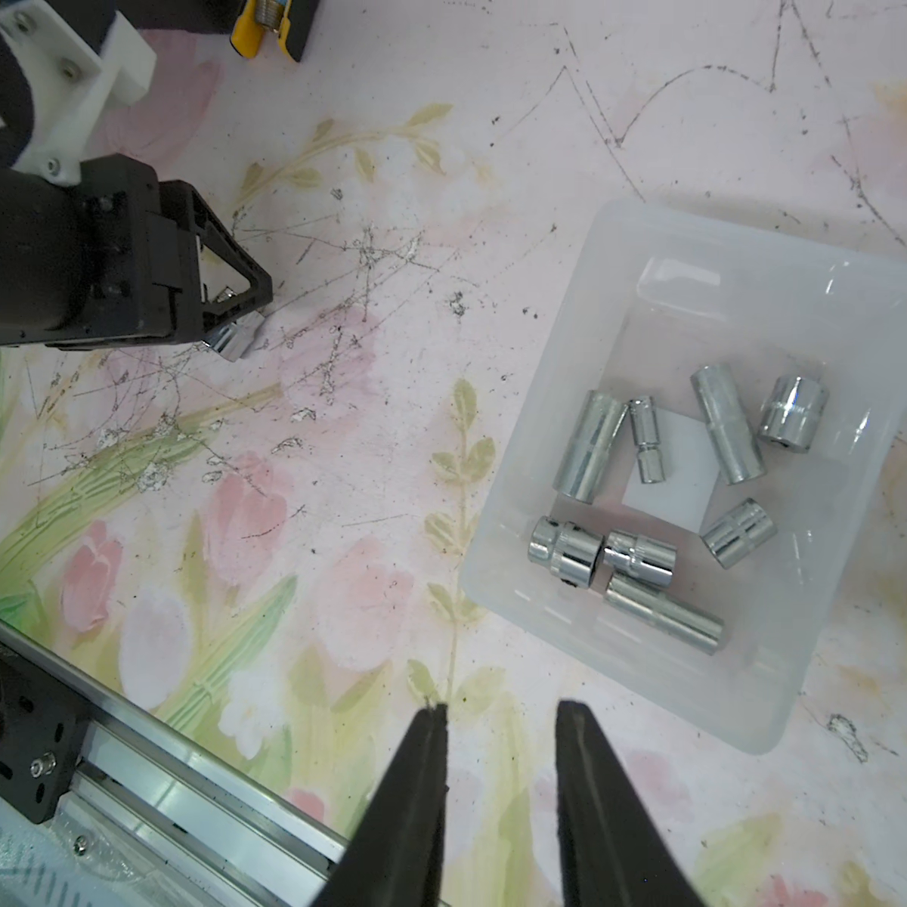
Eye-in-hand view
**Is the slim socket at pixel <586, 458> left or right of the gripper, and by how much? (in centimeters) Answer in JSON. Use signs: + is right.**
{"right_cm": 3.9}

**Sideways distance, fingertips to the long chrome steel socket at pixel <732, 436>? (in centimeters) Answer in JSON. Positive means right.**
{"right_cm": 9.7}

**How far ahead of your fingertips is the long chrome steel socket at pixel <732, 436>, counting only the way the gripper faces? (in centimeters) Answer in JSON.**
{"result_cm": 13.0}

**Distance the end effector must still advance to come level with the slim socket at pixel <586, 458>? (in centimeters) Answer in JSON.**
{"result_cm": 14.1}

